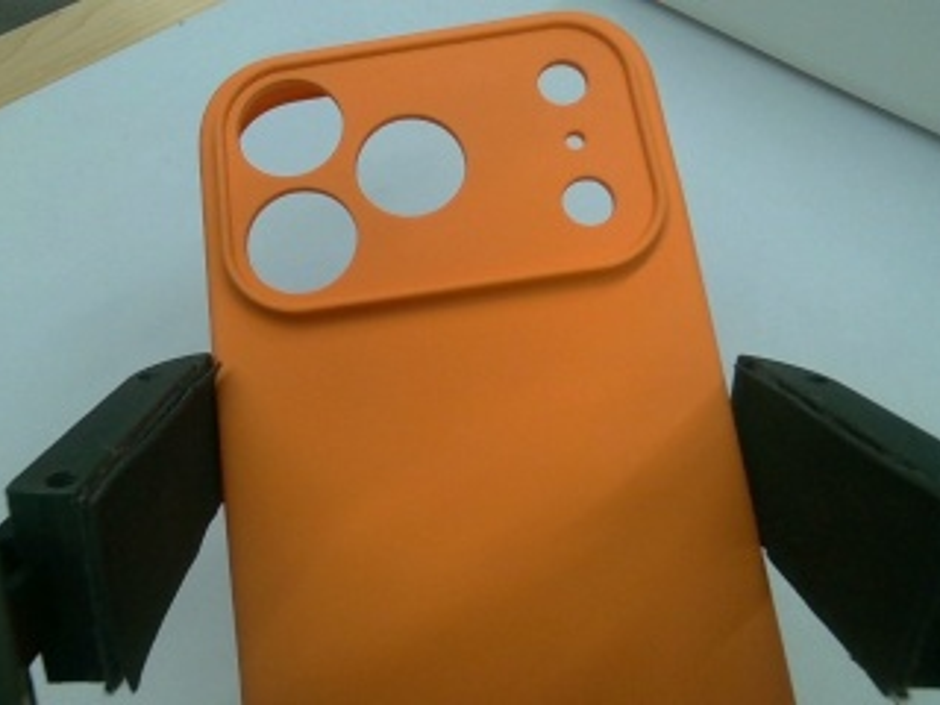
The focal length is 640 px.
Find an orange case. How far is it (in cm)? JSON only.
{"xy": [494, 550], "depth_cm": 8.3}
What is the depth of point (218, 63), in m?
0.299
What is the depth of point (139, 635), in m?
0.068
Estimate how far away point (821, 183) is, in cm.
24.7
